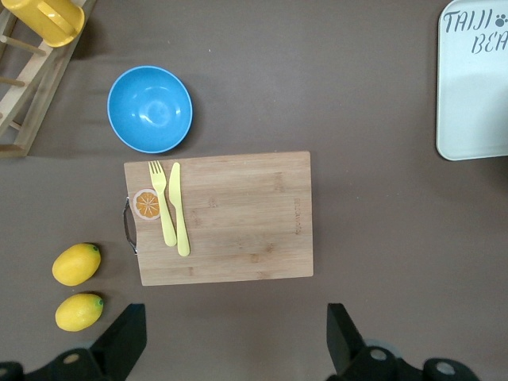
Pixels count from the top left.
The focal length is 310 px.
**Quick one: depth of the cutting board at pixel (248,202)?
A: 0.553 m B: 1.093 m**
A: 0.553 m

**After a 0.72 m push forward along its pointing axis, is the end effector still shy of the orange at pixel (145,202)?
A: Yes B: No**
B: No

**So is the orange at pixel (145,202) left of the fingers, or right of them?
A: left B: right**
A: left

